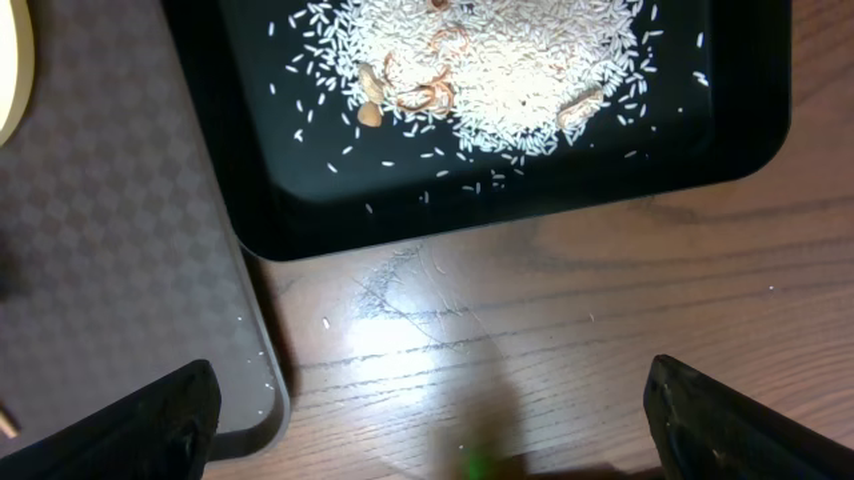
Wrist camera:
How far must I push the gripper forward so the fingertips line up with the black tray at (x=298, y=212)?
0.169 meters.
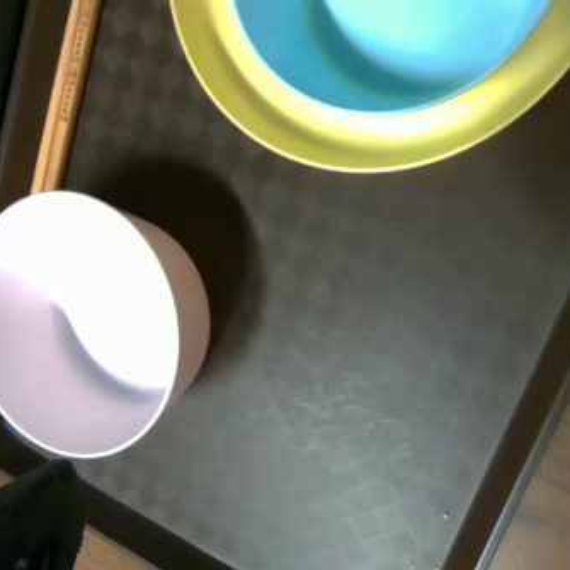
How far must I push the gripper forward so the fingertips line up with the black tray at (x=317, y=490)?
0.135 meters.
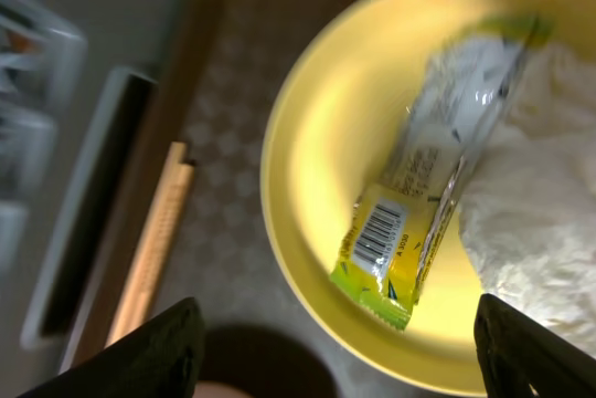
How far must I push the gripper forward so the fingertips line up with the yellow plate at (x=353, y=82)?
0.115 meters.
